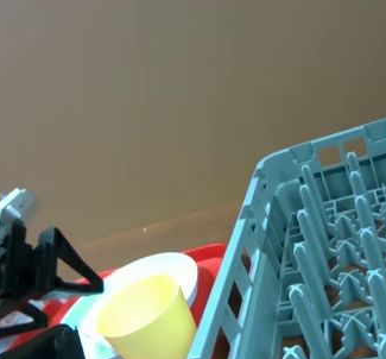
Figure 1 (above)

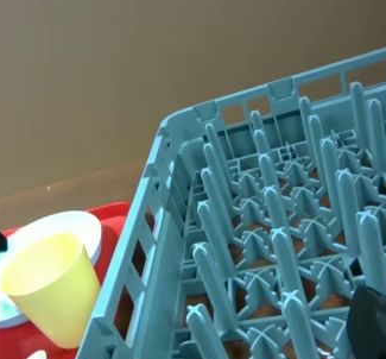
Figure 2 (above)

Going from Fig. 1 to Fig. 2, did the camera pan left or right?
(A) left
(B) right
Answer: B
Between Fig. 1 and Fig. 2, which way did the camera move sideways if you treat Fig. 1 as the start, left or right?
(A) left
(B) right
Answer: B
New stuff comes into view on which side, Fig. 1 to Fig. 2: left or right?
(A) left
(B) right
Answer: B
